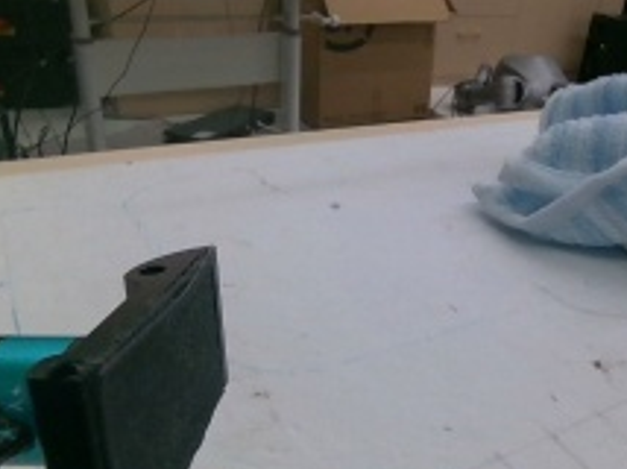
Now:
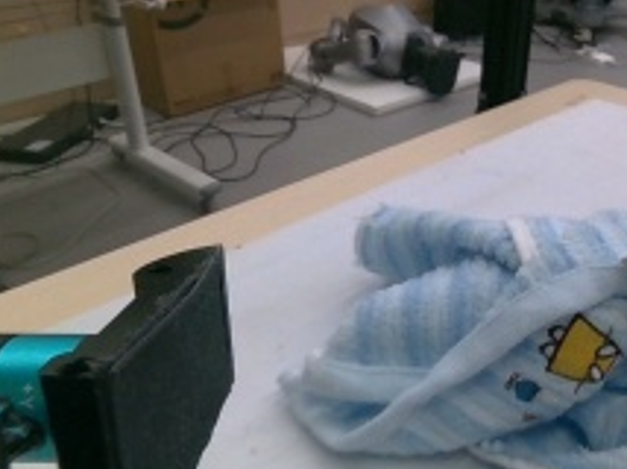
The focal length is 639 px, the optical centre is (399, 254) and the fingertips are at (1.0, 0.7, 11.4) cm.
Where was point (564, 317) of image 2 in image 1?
out of view
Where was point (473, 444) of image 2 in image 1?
out of view
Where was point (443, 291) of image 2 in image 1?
out of view
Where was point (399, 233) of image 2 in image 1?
[587, 90]
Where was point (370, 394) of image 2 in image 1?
[556, 186]
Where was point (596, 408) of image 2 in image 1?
out of view
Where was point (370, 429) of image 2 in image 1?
[553, 209]
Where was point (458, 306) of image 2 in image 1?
out of view
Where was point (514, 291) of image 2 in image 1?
out of view
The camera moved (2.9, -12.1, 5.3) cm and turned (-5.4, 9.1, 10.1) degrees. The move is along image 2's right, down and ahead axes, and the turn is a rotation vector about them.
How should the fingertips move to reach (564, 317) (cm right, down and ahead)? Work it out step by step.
Same point in image 1: out of view, so can't triangulate
Estimated depth ≈ 22.6 cm
Right of the camera = (x - centre x) · depth / focal length = (564 - 399) · 22.6 / 639 = 5.8 cm
Down from the camera = (y - centre y) · depth / focal length = (317 - 254) · 22.6 / 639 = 2.2 cm
Offset = (right, down, depth) - fingertips = (5.8, 2.2, 22.6) - (1.0, 0.7, 11.4) = (4.8, 1.5, 11.2) cm
Between the fingers? no
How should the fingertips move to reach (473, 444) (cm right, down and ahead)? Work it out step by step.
Same point in image 1: out of view, so can't triangulate
Estimated depth ≈ 24.2 cm
Right of the camera = (x - centre x) · depth / focal length = (473 - 399) · 24.2 / 639 = 2.8 cm
Down from the camera = (y - centre y) · depth / focal length = (444 - 254) · 24.2 / 639 = 7.2 cm
Offset = (right, down, depth) - fingertips = (2.8, 7.2, 24.2) - (1.0, 0.7, 11.4) = (1.8, 6.5, 12.8) cm
Between the fingers? no
